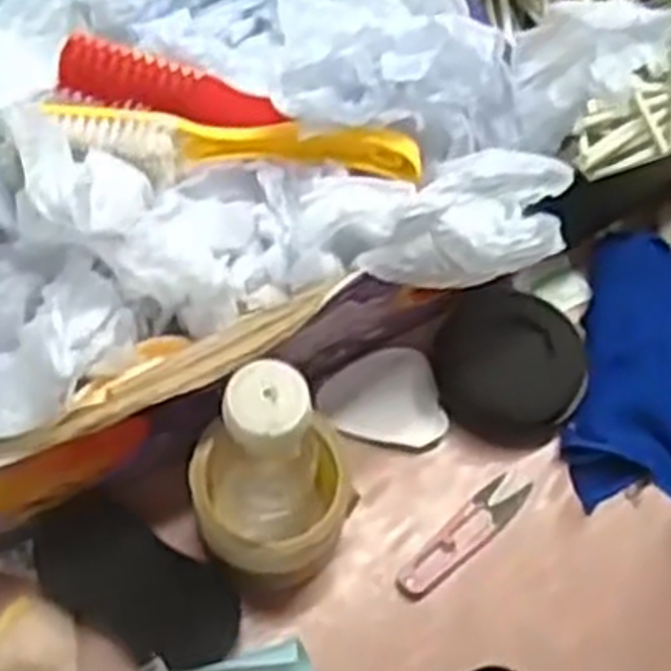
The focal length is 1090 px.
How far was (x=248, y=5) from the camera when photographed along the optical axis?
641 mm

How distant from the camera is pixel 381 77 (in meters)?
0.577

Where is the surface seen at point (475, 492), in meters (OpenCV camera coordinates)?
(0.085, 0.096, 0.684)

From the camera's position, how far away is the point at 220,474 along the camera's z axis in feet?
1.939

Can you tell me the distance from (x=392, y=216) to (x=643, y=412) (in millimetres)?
228

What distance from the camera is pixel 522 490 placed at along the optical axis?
26.86 inches

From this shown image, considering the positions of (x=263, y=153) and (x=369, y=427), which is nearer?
(x=263, y=153)

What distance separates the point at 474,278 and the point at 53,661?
0.313 meters

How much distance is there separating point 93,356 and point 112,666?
0.188 m

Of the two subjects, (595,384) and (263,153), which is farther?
(595,384)

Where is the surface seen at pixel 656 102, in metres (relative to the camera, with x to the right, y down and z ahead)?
(0.204, -0.150, 0.716)

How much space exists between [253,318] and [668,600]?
0.301 meters

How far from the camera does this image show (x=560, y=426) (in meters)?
0.691

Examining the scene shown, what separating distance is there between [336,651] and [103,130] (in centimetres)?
32.5

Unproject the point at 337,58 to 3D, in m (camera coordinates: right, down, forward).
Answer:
(0.001, -0.145, 0.567)

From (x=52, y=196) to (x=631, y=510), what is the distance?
40.0cm

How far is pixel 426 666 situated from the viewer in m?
0.635

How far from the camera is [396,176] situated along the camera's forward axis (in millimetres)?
607

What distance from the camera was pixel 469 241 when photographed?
0.552m

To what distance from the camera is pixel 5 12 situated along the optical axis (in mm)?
615
